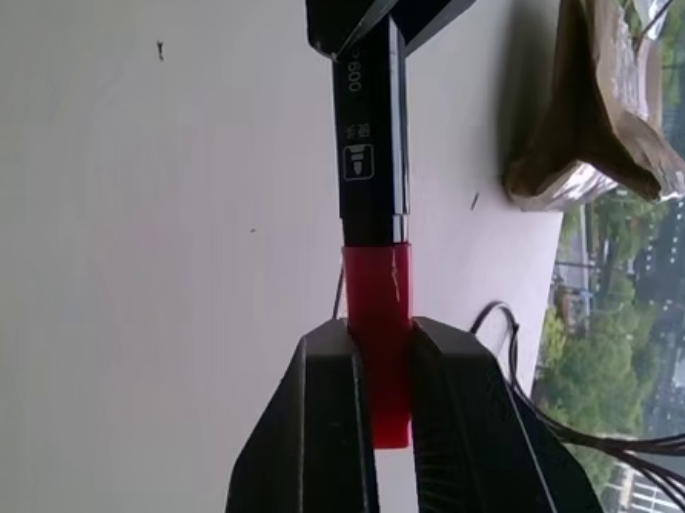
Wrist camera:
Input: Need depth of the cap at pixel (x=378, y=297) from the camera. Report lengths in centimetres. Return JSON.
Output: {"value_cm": 10}
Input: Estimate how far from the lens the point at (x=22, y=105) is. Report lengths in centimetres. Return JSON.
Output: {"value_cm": 13}
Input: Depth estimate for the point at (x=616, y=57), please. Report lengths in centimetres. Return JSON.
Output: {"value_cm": 39}
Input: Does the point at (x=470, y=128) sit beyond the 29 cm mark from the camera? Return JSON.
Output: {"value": true}
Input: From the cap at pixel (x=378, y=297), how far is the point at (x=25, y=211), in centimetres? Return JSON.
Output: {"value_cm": 8}
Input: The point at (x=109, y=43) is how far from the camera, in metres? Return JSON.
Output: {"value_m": 0.15}
